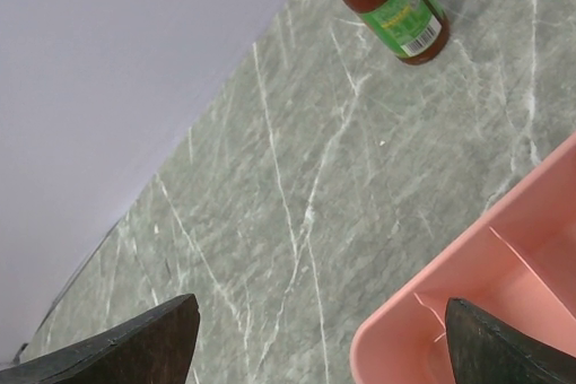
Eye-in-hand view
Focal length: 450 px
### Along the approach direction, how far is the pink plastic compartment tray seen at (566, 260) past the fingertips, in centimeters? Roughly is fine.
10 cm

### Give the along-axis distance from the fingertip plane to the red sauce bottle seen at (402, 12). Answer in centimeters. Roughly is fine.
28 cm

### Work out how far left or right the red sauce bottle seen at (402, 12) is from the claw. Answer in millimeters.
right 55 mm

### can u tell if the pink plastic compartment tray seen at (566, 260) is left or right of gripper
right

